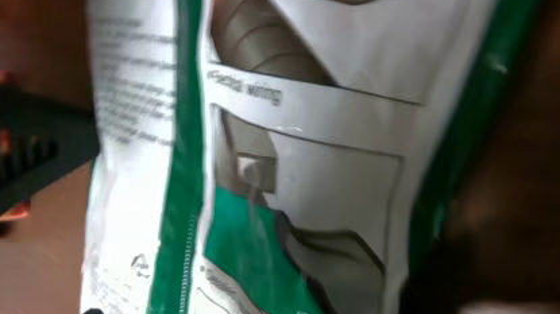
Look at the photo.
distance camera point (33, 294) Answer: 8.5 inches
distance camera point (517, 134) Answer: 3.1 inches
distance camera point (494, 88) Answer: 3.1 inches
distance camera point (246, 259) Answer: 4.0 inches
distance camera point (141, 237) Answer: 5.1 inches
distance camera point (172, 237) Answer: 4.7 inches
